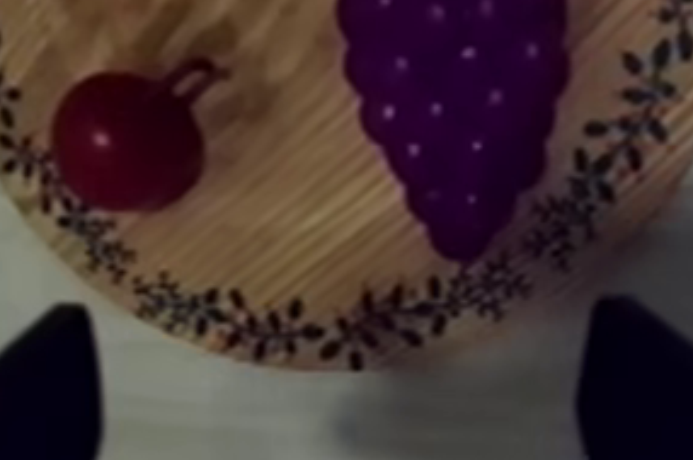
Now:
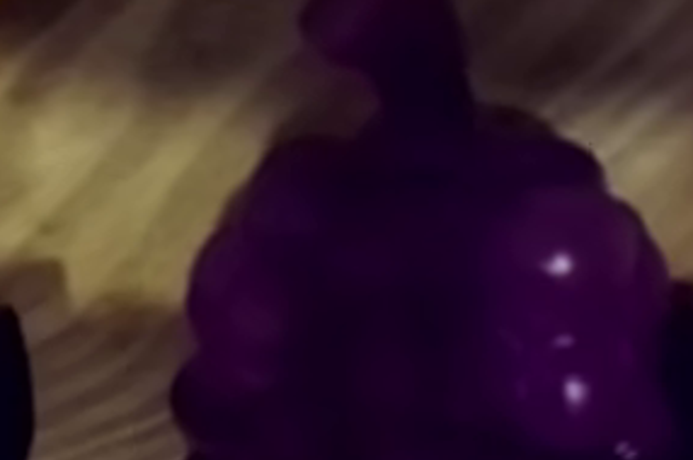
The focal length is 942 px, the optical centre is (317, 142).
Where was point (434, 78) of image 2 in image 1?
out of view
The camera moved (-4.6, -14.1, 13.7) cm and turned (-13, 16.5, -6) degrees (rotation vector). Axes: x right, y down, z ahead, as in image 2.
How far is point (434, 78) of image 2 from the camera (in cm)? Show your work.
In image 1: out of view, so can't triangulate
Depth ≈ 10.3 cm
